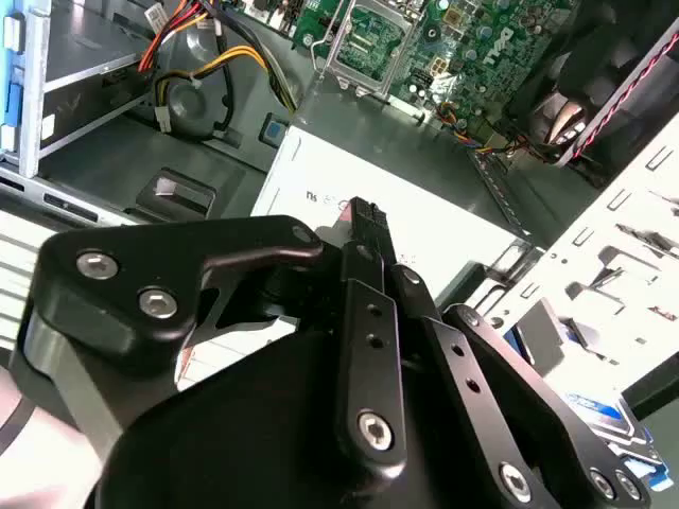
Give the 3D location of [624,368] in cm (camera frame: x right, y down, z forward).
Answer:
(33.6, 13.7, 48.8)

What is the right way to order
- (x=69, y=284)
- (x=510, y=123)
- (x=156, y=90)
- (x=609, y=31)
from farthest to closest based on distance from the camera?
1. (x=156, y=90)
2. (x=510, y=123)
3. (x=609, y=31)
4. (x=69, y=284)

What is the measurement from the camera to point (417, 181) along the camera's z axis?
21.1 cm

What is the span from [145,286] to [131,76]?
258 mm

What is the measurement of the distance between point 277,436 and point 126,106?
29.6 cm

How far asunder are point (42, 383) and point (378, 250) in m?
0.096

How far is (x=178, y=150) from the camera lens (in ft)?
1.080

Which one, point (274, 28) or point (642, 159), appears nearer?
point (642, 159)

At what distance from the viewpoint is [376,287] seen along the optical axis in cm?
11.1

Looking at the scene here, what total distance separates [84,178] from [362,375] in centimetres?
24.9

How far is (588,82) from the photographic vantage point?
0.203m

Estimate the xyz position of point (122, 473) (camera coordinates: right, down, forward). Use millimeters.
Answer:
(-26, 27, 51)

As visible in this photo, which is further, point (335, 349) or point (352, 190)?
point (352, 190)

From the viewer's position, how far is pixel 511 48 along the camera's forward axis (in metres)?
0.293

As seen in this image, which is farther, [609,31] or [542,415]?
[609,31]

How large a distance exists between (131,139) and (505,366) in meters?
0.307

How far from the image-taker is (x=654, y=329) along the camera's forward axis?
45.5 cm

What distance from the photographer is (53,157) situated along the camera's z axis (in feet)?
0.833

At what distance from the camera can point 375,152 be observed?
0.216m

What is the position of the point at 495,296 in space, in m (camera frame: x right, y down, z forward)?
(0.084, 0.023, 0.224)

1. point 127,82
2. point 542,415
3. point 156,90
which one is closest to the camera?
point 542,415

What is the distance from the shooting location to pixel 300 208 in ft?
0.702
